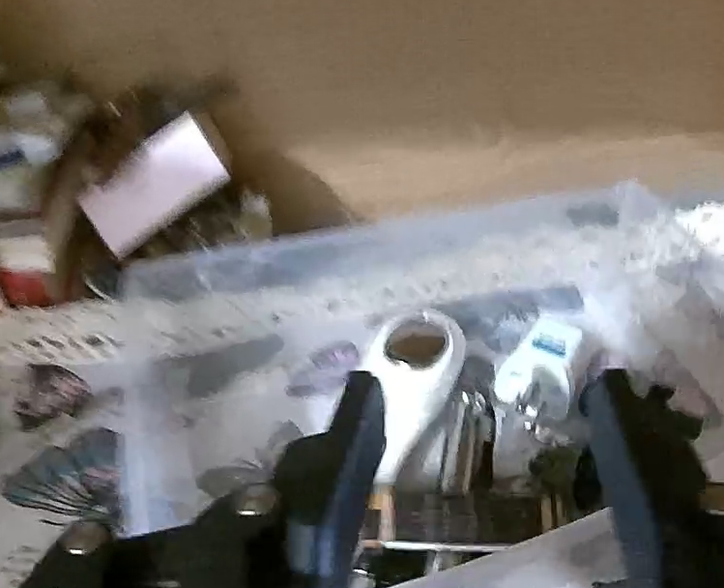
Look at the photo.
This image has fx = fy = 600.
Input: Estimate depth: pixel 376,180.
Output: around 0.378 m
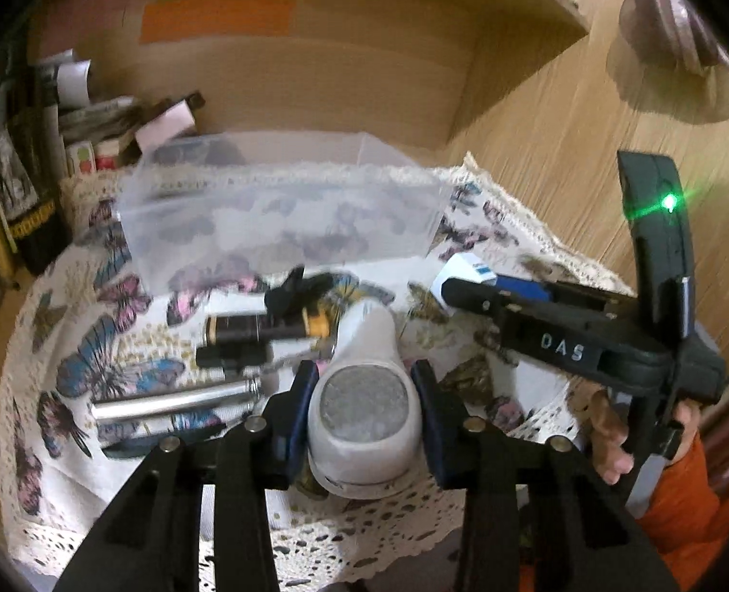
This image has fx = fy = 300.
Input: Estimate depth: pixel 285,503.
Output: around 0.109 m
